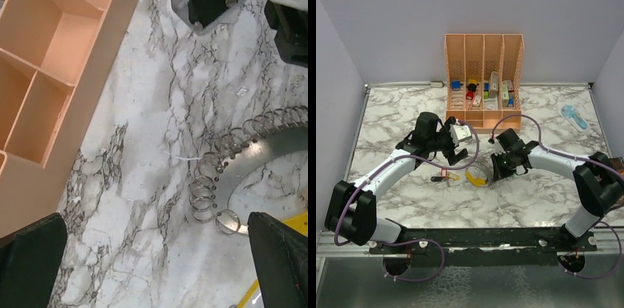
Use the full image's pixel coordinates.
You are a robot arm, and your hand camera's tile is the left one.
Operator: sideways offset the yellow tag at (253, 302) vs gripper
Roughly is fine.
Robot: right: 7 cm
